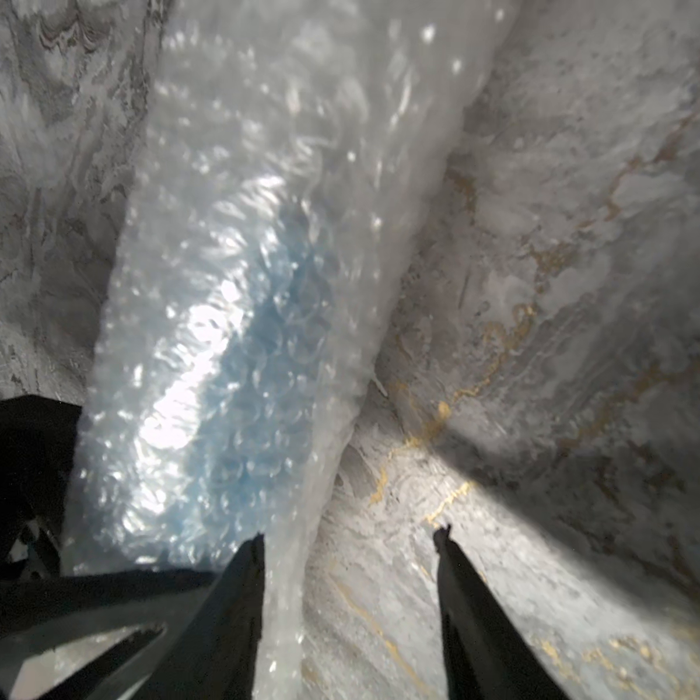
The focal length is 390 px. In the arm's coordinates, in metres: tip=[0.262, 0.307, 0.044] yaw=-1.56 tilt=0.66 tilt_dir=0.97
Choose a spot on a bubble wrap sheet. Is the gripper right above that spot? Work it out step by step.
Bubble wrap sheet: pixel (221, 358)
Spot straight below the gripper: (419, 505)
Error right in the picture ~ -0.033 m
Error up in the picture ~ 0.046 m
Picture right, in the arm's axes = (cos(yaw), sin(yaw)) = (cos(-1.56), sin(-1.56)) = (0.011, -1.000)
Picture up, in the arm's axes = (-sin(yaw), cos(yaw)) = (1.000, 0.011)
Move = error right * picture right + error up * picture up = -0.033 * (0.011, -1.000) + 0.046 * (1.000, 0.011) = (0.046, 0.034) m
Goal = tip + move = (0.262, 0.307) + (0.046, 0.034) = (0.308, 0.341) m
Distance to move = sqrt(0.046**2 + 0.034**2) = 0.057 m
Lined up (within 0.02 m)? 0.057 >= 0.02, so no
